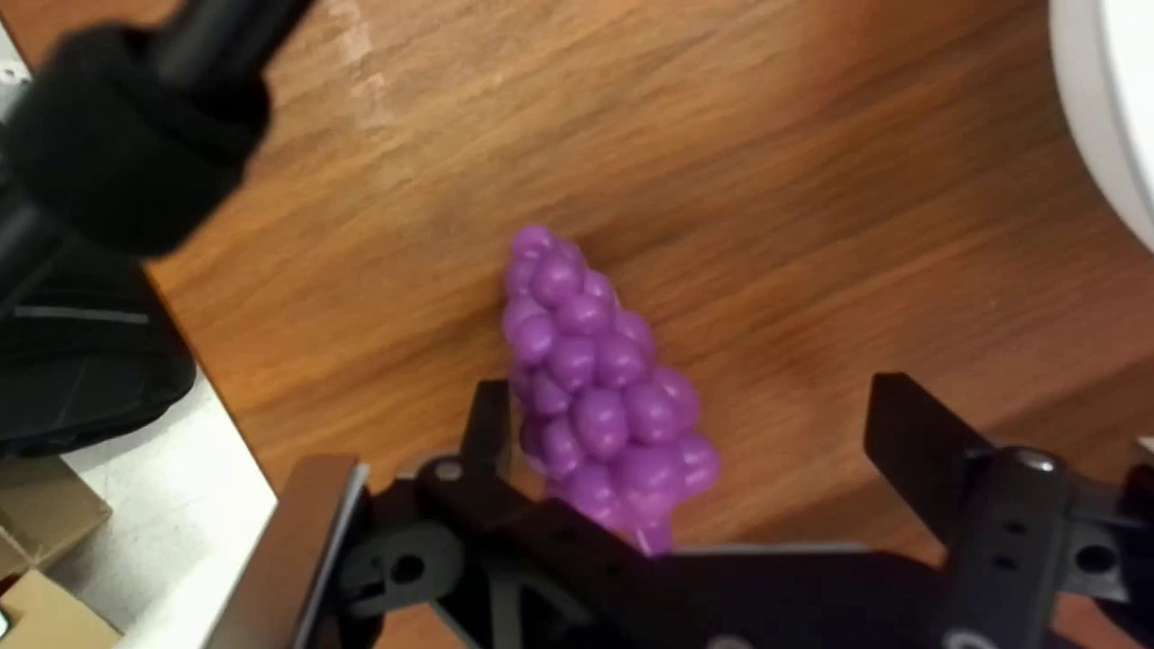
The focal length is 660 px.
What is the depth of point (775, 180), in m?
0.17
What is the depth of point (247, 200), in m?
0.17
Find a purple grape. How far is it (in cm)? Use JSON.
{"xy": [571, 361], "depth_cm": 14.9}
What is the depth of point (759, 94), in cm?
16.5
